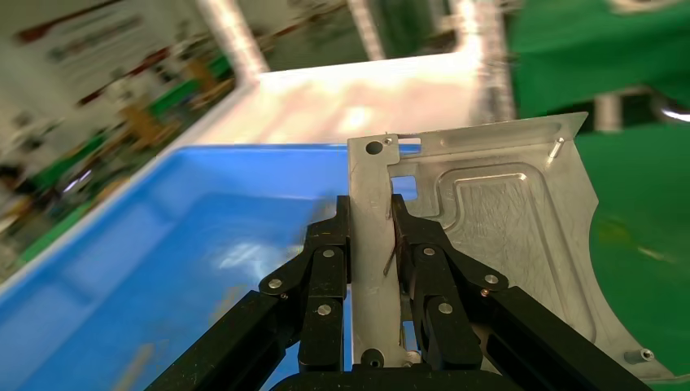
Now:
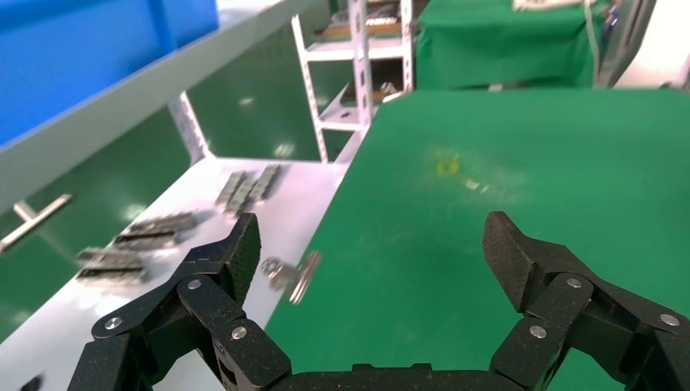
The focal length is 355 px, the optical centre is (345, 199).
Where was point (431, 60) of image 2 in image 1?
[530, 85]
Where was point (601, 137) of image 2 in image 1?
out of view
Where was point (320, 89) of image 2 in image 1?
hidden
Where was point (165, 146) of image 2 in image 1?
hidden
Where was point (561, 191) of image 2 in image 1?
out of view
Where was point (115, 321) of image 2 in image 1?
on the gripper
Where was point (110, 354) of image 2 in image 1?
on the gripper
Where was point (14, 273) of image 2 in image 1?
hidden
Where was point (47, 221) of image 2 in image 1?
hidden
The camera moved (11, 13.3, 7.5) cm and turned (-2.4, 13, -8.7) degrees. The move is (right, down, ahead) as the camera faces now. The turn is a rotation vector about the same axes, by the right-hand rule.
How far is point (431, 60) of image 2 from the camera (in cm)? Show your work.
Match in image 1: (530, 85)
Lens distortion: small
Without the rotation = (530, 85) rotated by (2.4, -13, 8.7) degrees = (453, 101)
Shift in y = 101 - 60 = 41 px
Pixels from centre = 101 - 199 = -98 px
Depth = (focal length * move down - pixels from centre * move ahead) / shift = (355 * 13.3 - (-98) * 7.5) / 41 = (4721.5 - (-735)) / 41 = 5456.5 / 41 = 133.1 cm
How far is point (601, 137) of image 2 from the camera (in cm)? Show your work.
Match in image 1: out of view, so can't triangulate
Estimated depth: about 56.9 cm
